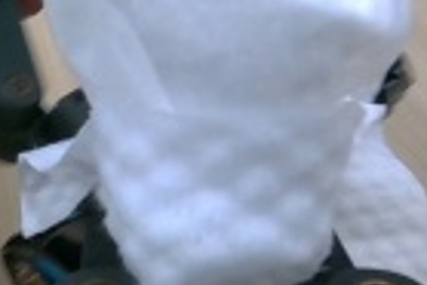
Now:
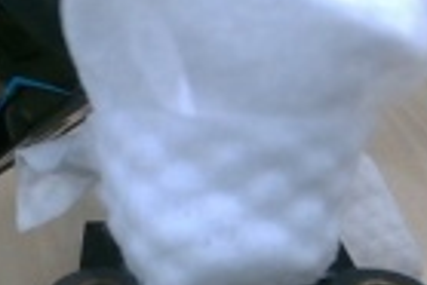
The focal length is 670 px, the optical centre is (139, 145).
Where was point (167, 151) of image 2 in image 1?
moved
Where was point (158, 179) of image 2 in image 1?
moved
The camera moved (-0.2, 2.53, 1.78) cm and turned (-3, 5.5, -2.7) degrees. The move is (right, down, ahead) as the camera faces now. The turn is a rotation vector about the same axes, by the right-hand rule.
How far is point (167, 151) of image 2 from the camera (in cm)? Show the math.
In image 1: it moved, so can't triangulate
Depth by eye ≈ 7.4 cm
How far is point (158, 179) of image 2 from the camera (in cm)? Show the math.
In image 1: it moved, so can't triangulate
Depth by eye ≈ 7.4 cm
